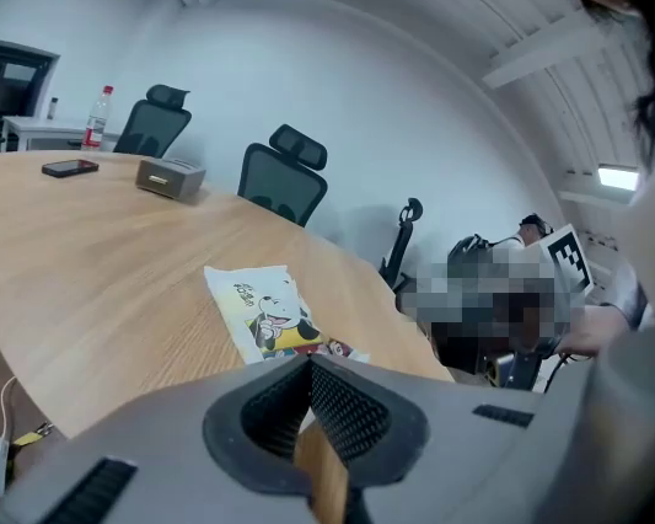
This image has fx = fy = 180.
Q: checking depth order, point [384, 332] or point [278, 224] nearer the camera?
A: point [384, 332]
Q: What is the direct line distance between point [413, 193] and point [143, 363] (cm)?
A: 183.9 centimeters
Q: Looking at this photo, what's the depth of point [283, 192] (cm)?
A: 102.5 centimeters
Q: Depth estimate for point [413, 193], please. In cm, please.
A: 154.4 centimeters
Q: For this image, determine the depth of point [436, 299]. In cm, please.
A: 14.1 centimeters
